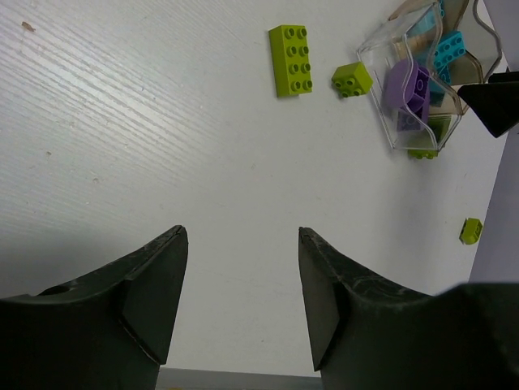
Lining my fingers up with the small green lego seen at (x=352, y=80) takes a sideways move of 4.4 inches to the right.
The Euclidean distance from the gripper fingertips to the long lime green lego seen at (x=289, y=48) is 8.6 inches.
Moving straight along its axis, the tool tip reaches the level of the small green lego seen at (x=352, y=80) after 9.4 inches.
